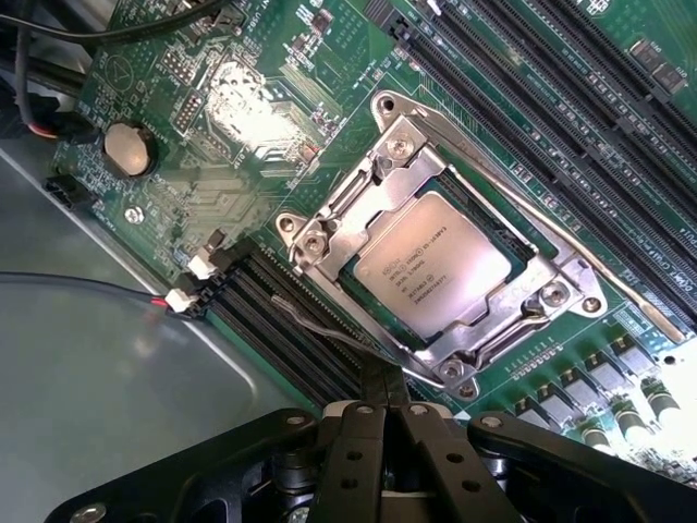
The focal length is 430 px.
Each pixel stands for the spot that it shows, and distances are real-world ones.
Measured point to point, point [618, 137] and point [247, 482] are 133 mm apart.
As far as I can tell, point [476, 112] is 129 mm from the camera.
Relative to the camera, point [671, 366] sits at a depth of 144 mm.
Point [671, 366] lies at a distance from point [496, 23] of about 126 mm.
